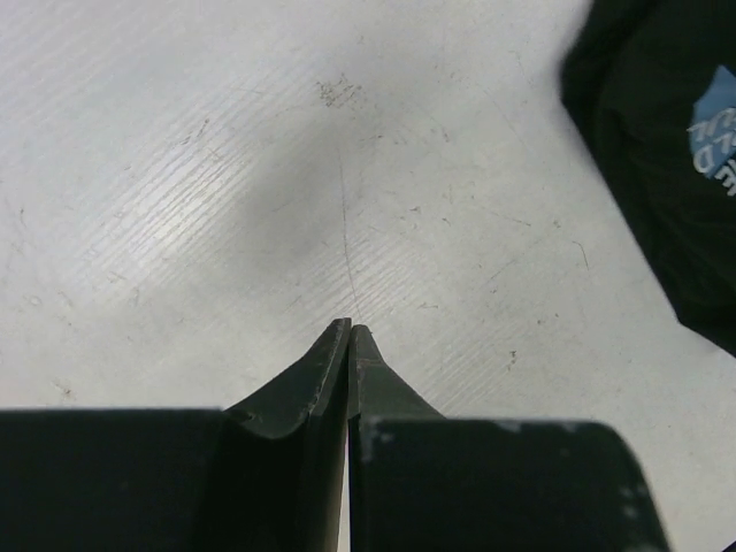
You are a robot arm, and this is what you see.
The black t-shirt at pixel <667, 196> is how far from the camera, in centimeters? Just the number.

22.9

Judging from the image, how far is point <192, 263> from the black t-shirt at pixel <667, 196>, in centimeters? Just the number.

23.9

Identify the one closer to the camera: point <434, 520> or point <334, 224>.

point <434, 520>

